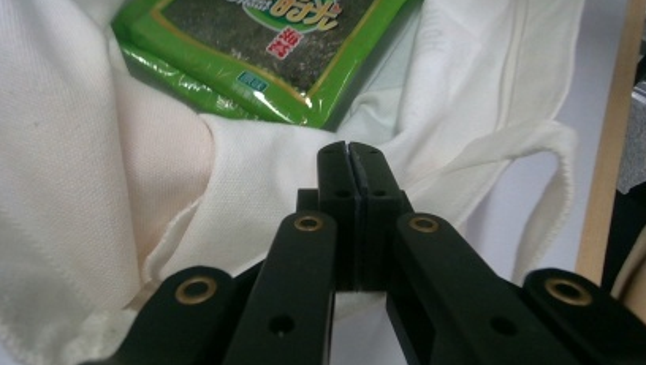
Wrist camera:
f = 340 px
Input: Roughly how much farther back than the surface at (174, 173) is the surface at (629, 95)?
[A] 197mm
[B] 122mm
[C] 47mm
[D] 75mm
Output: B
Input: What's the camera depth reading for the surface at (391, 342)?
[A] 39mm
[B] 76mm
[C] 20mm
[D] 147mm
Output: D
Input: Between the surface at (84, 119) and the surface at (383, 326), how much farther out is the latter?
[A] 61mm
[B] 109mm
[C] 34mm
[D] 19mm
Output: A
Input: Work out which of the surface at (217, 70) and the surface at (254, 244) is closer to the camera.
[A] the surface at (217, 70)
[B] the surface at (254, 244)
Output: B
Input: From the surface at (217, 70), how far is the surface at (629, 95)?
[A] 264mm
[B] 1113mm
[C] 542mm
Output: A
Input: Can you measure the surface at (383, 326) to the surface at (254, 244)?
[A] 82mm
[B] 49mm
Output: A
